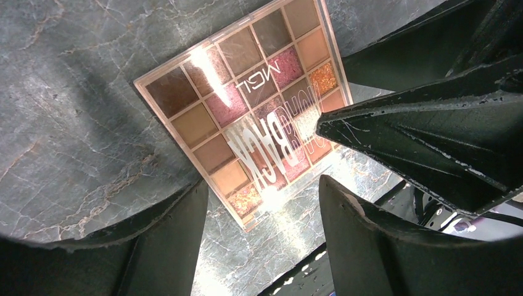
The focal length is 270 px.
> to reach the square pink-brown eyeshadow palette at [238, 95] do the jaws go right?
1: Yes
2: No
2
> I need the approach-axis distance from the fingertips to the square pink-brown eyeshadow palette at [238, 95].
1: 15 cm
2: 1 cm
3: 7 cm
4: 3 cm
4
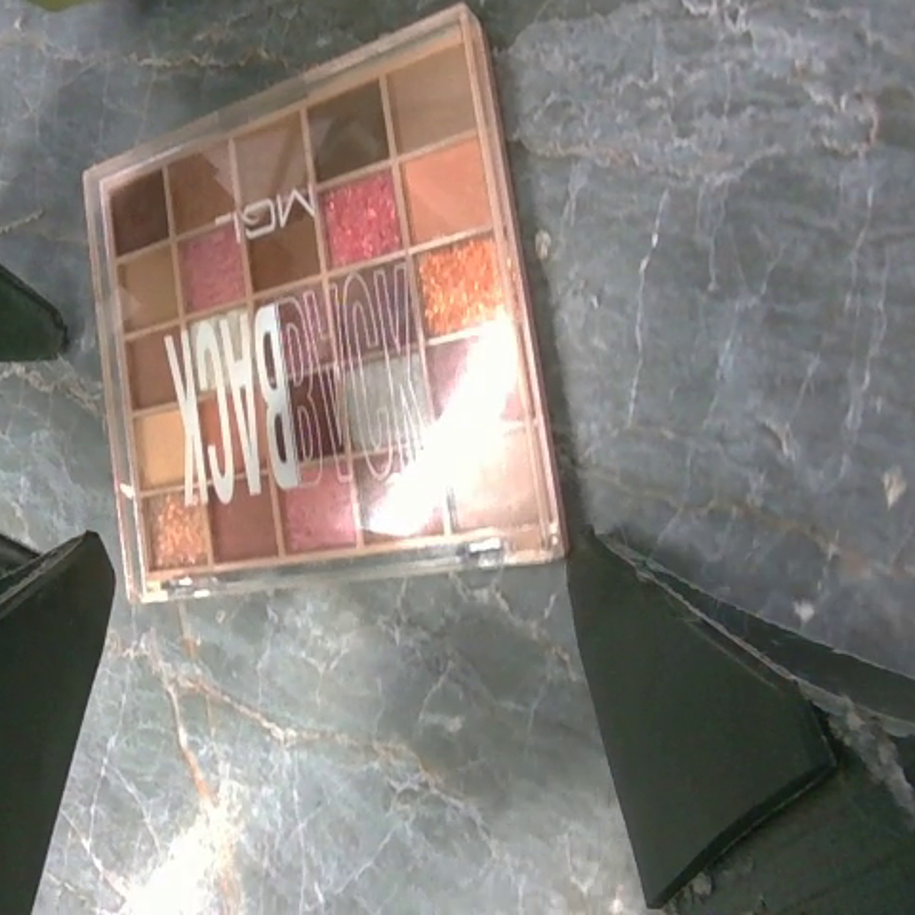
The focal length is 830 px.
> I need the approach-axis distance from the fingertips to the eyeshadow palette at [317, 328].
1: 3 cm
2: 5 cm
2
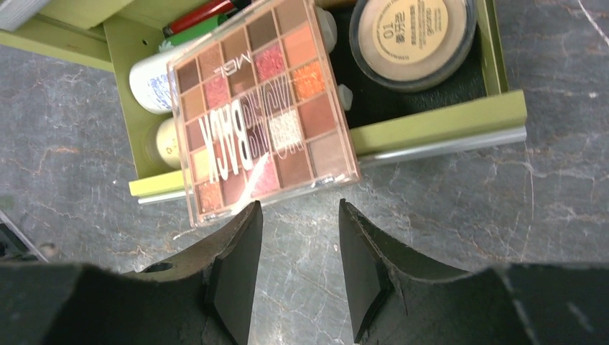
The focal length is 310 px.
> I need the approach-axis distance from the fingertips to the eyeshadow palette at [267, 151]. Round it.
3 cm
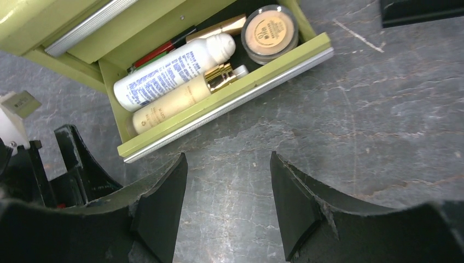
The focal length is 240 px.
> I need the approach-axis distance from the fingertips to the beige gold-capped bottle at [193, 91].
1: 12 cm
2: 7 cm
1
